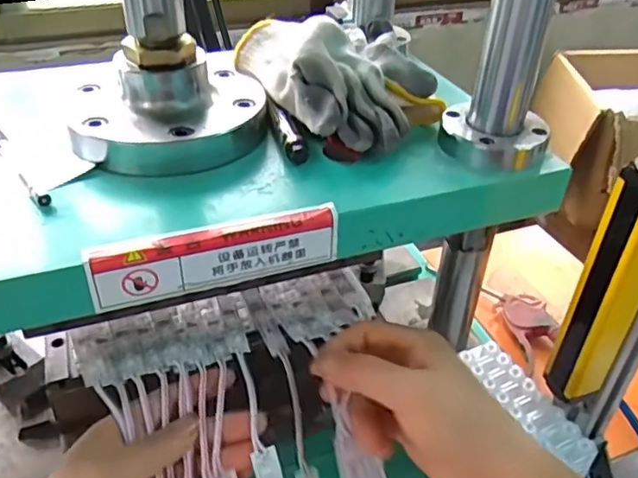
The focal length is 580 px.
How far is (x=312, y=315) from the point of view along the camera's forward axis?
42.8 cm

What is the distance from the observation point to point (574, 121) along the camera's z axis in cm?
122.6

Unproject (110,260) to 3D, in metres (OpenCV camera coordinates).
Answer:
(-0.113, 0.012, 0.317)

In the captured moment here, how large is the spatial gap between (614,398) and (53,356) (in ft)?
1.427

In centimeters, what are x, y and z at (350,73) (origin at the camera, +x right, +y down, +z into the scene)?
(2.2, -11.9, 41.8)

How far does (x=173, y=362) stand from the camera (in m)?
0.385

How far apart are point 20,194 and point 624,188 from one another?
37.1cm

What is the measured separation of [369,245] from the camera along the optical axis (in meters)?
0.383

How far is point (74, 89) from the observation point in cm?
43.8

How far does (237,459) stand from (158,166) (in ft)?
0.669

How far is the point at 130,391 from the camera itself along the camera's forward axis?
0.362 metres

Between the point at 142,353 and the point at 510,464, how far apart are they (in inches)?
9.46

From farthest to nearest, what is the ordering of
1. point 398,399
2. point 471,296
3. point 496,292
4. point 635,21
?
1. point 635,21
2. point 496,292
3. point 471,296
4. point 398,399

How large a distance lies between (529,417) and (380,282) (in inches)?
8.03

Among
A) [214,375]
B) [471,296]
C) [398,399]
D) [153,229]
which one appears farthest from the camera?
[471,296]

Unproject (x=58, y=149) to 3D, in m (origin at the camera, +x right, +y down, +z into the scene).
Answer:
(-0.175, -0.060, 0.392)

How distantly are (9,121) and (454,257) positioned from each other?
354 mm

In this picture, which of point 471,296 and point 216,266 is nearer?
point 216,266

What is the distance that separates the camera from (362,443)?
0.352m

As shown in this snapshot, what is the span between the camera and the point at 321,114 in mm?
404

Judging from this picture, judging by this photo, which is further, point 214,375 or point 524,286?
point 524,286

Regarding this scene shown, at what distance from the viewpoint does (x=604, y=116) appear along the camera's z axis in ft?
3.551

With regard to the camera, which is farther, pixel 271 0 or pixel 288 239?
pixel 271 0
